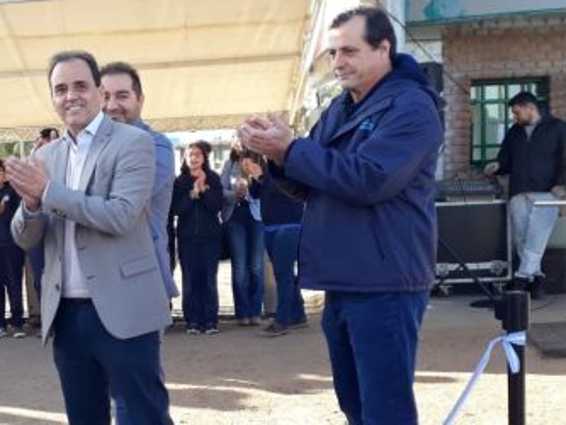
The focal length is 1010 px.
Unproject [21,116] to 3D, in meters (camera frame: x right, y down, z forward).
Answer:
(-4.27, -1.59, 16.26)

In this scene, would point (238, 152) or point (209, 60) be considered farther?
point (209, 60)

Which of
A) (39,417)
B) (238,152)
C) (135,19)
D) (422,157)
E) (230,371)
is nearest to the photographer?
(422,157)

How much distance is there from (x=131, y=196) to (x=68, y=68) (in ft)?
1.84

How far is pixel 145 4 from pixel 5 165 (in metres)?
8.60

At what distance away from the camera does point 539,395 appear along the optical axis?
21.7 feet

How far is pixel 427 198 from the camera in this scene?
395 centimetres

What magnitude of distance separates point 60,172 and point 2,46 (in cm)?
974

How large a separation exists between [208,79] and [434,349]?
810 cm

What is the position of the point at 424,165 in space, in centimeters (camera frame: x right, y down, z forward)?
(51, -17, 384)

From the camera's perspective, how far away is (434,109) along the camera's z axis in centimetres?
386

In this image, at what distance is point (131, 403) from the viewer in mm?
3772

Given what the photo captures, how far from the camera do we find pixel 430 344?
8530mm

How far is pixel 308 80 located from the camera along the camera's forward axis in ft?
47.6

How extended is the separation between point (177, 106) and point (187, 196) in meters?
7.50

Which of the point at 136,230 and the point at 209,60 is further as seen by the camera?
the point at 209,60

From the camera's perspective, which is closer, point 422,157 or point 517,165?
point 422,157

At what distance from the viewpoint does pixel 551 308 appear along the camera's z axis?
10041 millimetres

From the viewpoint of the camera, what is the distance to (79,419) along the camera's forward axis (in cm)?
393

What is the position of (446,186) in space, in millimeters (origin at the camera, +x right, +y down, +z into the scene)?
(1760, -282, 11488)

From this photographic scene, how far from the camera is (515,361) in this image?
3.77m

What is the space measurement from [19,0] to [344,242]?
186 centimetres

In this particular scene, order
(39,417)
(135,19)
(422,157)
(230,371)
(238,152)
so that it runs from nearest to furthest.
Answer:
(422,157) < (39,417) < (230,371) < (238,152) < (135,19)
